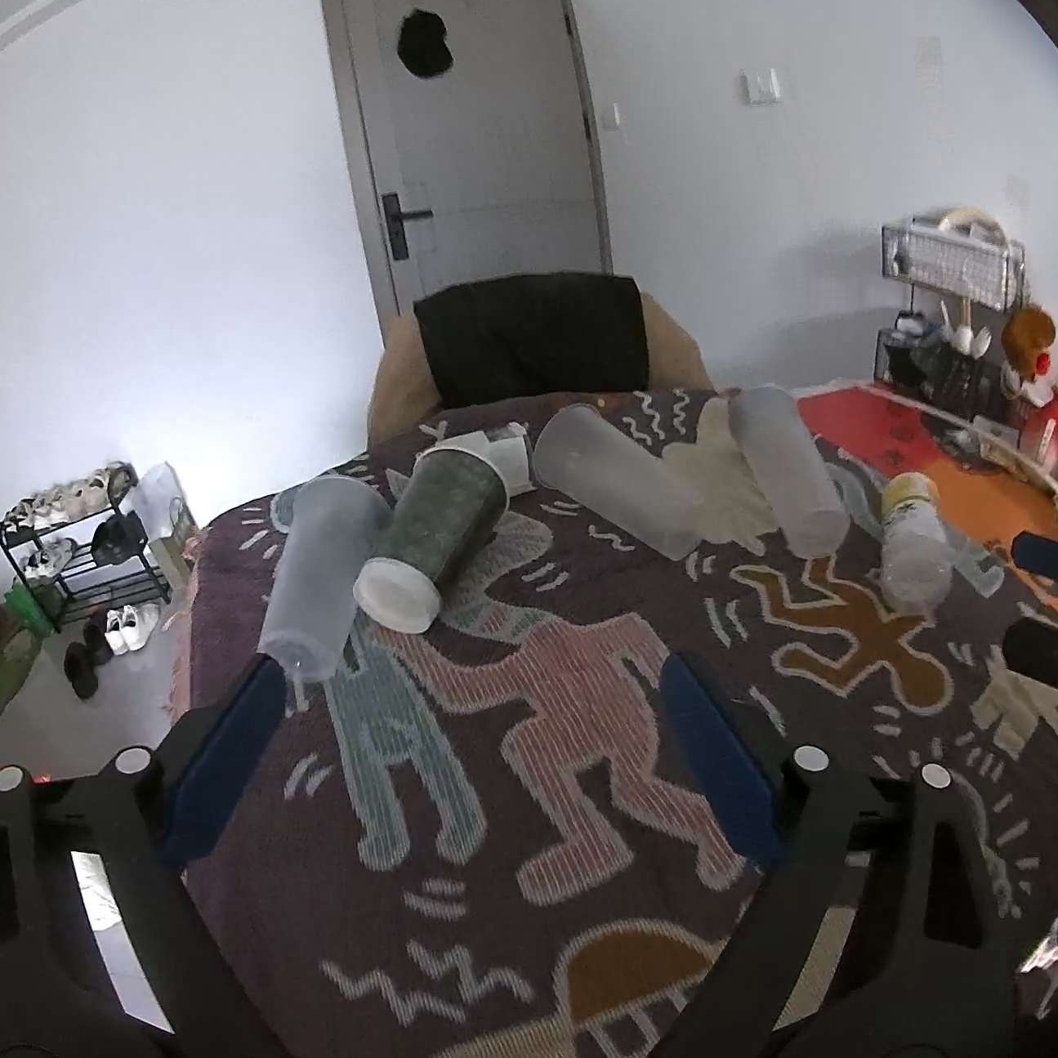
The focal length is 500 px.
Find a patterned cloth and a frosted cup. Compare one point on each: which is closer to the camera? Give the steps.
Patterned cloth: pixel (472, 849), depth ≈ 21.9 cm
Frosted cup: pixel (586, 458), depth ≈ 41.7 cm
Comparison: 21.9 < 41.7
Closer to the camera: patterned cloth
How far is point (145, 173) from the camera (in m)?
1.064
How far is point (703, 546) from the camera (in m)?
0.386
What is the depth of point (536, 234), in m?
1.581
